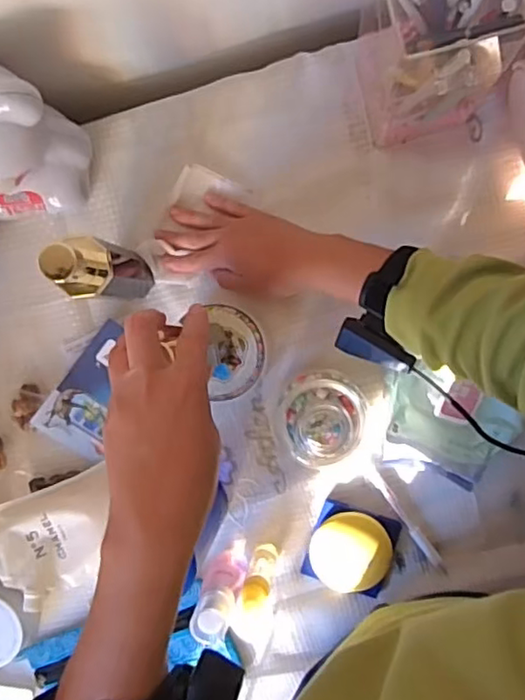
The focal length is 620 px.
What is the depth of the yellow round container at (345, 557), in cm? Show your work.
Edges: (308, 552), (393, 552)
True size ≈ 8.4 cm
Size in pixels = 393 - 308 = 85 px
Depth = focal length × true size / size in pixels = 620 × 8.4 / 85 = 61.3 cm
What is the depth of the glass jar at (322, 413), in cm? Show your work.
Edges: (322, 370), (321, 467)
True size ≈ 8.9 cm
Size in pixels = √((322 - 321)² + (467 - 370)²) = 97 px
Depth = focal length × true size / size in pixels = 620 × 8.9 / 97 = 56.9 cm
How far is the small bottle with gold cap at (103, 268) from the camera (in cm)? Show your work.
Edges: (38, 266), (151, 268)
True size ≈ 9.6 cm
Size in pixels = √((151 - 38)² + (268 - 266)²) = 113 px
Depth = focal length × true size / size in pixels = 620 × 9.6 / 113 = 52.7 cm
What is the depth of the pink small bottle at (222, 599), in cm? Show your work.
Edges: (237, 538), (202, 644)
True size ≈ 10.3 cm
Size in pixels = √((237 - 202)² + (644 - 538)²) = 112 px
Depth = focal length × true size / size in pixels = 620 × 10.3 / 112 = 57.0 cm
